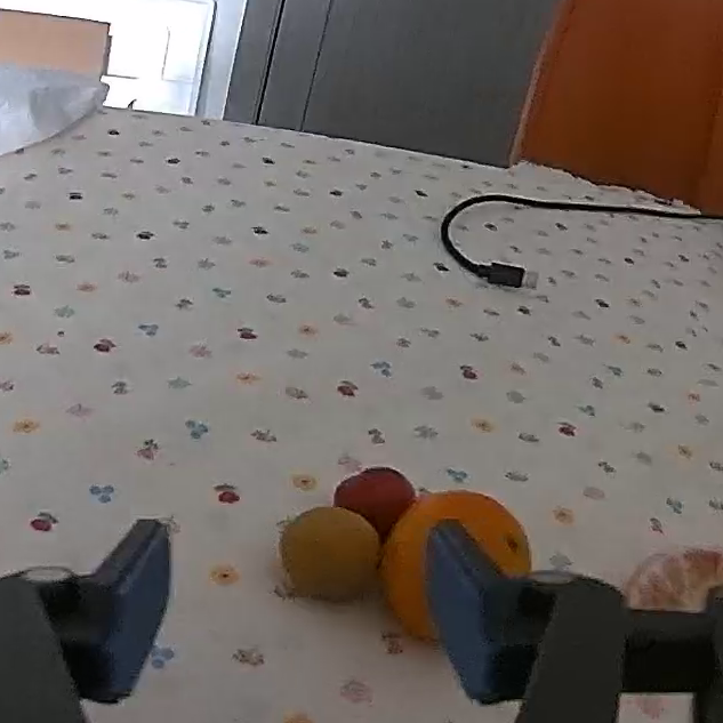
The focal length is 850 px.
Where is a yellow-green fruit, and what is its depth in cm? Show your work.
Location: (330, 551)
Opposite edges: (278, 555), (382, 555)
Span in the image = 382 − 278 = 104 px
Real span ≈ 2.8 cm
Distance = focal length × real span / span in the image = 850 × 2.8 / 104 = 22.9 cm
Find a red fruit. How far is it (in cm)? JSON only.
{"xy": [375, 492], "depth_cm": 24.1}
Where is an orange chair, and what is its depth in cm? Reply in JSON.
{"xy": [712, 99], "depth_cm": 77.9}
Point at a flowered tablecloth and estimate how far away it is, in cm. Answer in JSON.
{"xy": [86, 375], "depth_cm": 28.8}
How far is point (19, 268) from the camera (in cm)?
33.2
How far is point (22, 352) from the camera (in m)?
0.289
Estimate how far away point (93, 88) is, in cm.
47.2
